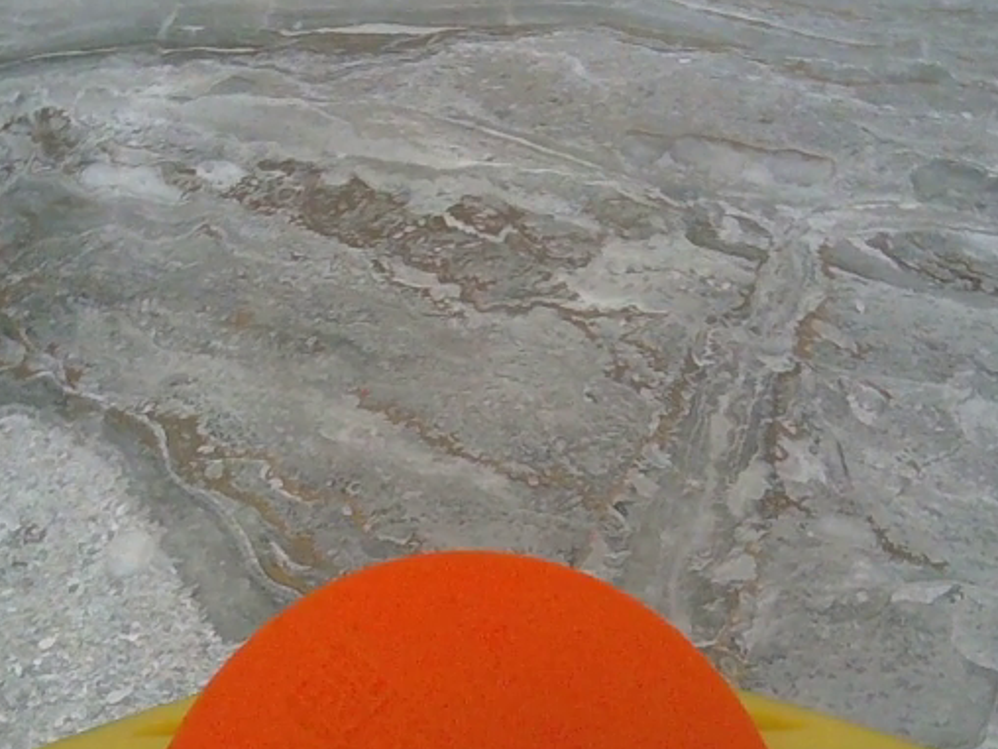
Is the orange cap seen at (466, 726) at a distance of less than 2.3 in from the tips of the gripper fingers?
Yes
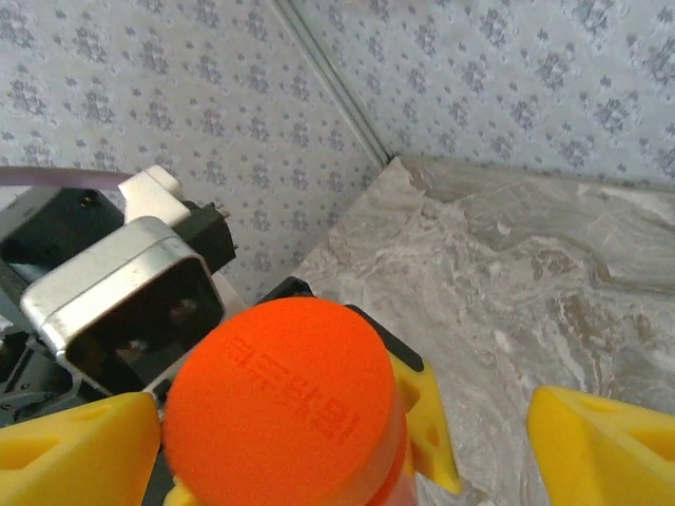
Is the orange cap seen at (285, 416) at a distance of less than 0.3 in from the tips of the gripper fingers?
No
